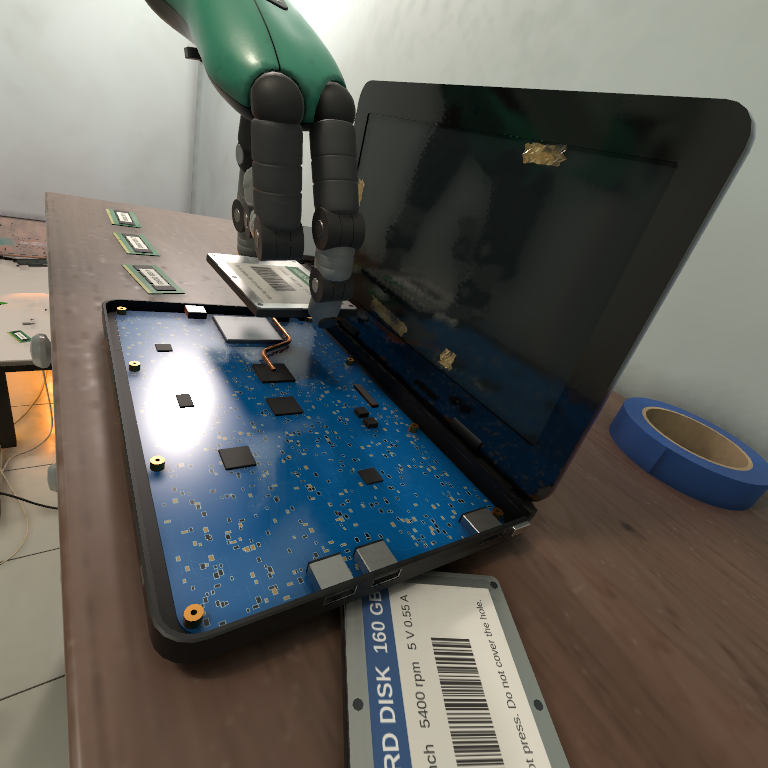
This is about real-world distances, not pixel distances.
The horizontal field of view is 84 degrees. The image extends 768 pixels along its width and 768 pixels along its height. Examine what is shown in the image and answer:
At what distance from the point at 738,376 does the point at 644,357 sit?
79 mm

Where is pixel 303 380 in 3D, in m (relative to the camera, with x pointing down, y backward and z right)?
(-0.002, -0.281, -0.053)

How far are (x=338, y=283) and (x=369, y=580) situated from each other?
0.15 m

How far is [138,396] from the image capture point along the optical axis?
22.0 centimetres

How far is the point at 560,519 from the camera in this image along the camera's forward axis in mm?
246

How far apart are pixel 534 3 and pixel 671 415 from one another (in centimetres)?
50.4

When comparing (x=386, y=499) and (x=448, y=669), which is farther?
(x=386, y=499)

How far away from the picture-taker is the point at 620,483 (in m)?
0.30

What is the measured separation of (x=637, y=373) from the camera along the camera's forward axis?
446mm

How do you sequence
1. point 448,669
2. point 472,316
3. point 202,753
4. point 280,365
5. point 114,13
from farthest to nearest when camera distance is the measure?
point 114,13, point 280,365, point 472,316, point 448,669, point 202,753

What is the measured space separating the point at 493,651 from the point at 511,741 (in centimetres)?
2.7

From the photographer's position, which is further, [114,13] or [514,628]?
[114,13]

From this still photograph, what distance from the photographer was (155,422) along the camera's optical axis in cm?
20.6

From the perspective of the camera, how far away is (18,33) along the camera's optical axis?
4.370 feet

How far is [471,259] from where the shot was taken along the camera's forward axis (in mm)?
235

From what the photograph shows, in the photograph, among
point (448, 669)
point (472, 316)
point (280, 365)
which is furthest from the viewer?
point (280, 365)

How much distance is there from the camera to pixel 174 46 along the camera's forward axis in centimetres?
154.2

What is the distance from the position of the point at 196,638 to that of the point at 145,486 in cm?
7.4

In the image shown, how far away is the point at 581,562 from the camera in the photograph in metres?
0.22

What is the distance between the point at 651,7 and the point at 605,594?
531 millimetres

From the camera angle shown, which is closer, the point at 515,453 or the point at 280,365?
the point at 515,453

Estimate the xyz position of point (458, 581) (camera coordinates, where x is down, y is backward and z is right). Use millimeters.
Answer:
(83, -180, 31)

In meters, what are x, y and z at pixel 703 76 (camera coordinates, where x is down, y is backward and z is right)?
(-0.276, -0.384, 0.287)
